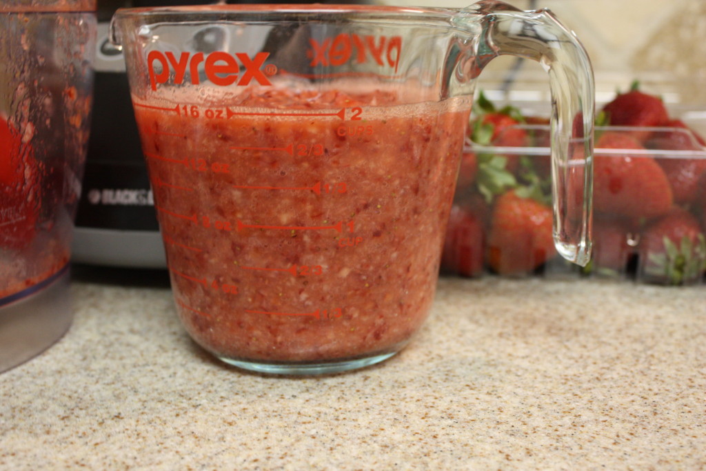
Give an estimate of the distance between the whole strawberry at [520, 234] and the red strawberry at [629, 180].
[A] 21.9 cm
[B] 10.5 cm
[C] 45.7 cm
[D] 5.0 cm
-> [D]
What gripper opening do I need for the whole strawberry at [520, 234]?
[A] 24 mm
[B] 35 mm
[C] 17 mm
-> [B]
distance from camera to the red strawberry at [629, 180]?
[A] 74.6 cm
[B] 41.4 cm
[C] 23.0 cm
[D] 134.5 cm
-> [B]
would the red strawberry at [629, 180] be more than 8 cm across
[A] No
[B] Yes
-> [A]
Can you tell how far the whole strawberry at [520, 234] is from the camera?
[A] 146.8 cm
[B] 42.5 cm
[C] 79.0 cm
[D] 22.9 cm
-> [B]
